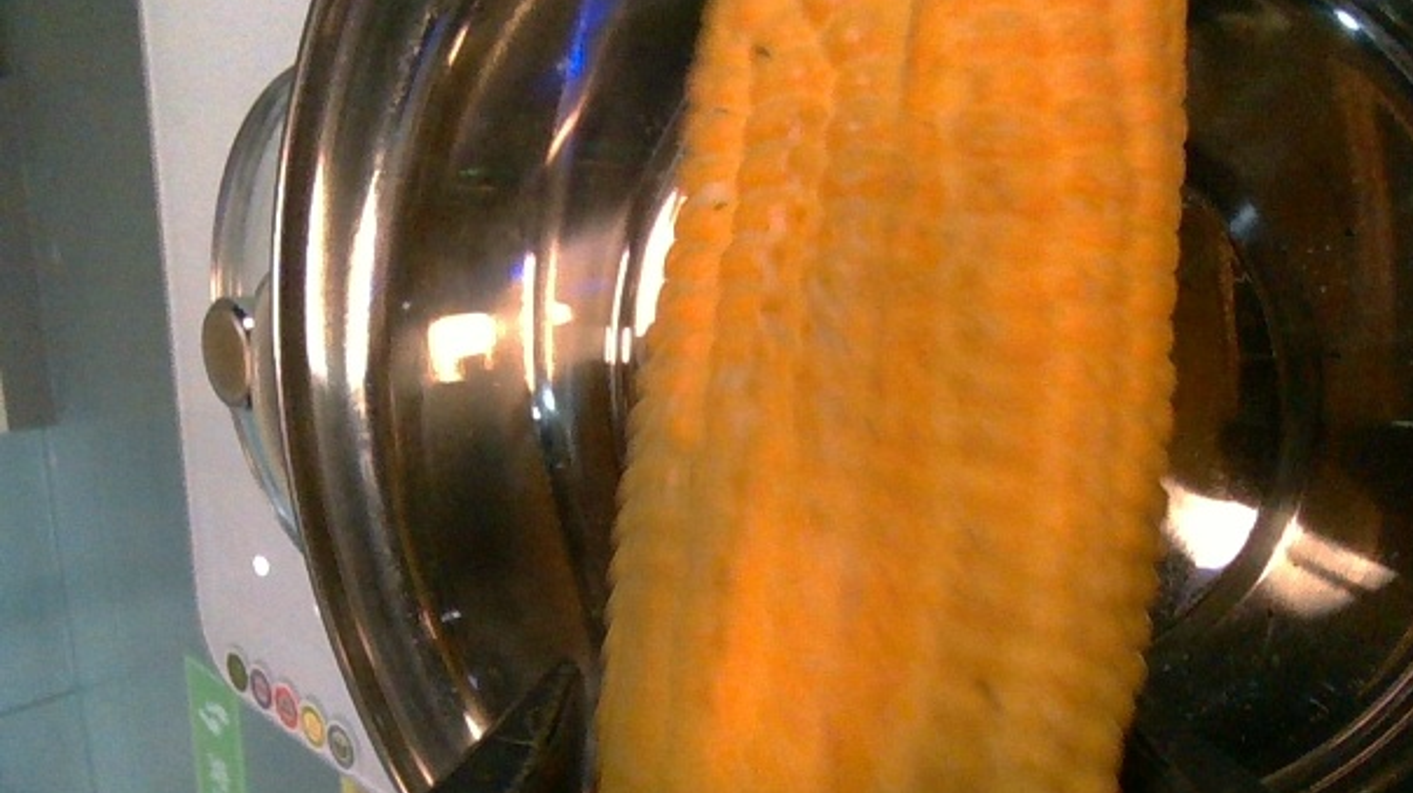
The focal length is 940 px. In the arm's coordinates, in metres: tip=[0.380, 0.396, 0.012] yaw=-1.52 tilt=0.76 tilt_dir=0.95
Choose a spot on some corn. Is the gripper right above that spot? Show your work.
Corn: at (901, 424)
Spot straight below the gripper: (822, 697)
Error right in the image ≈ 0.019 m
Error up in the image ≈ 0.030 m
Image right, in the arm's axes = (cos(yaw), sin(yaw)) = (cos(-1.52), sin(-1.52)) = (0.051, -0.999)
Image up, in the arm's axes = (-sin(yaw), cos(yaw)) = (0.999, 0.051)
Move = error right * image right + error up * image up = 0.019 * (0.051, -0.999) + 0.030 * (0.999, 0.051) = (0.031, -0.017) m
Target = tip + move = (0.380, 0.396) + (0.031, -0.017) = (0.411, 0.379) m
Length of the move = sqrt(0.031^2 + (-0.017)^2) = 0.035 m
Lined up (within 0.02 m)? 0.035 >= 0.02, so no
